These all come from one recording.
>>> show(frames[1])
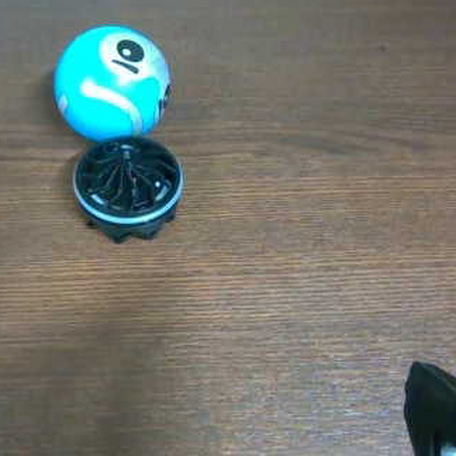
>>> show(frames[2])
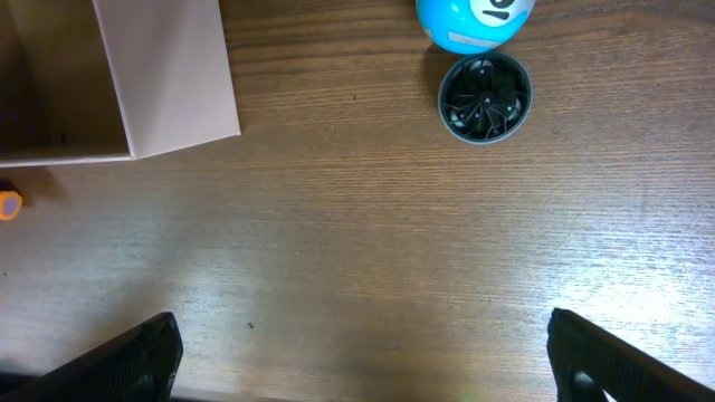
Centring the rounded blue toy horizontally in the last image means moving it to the left.
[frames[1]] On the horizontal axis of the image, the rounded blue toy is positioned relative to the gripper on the left.
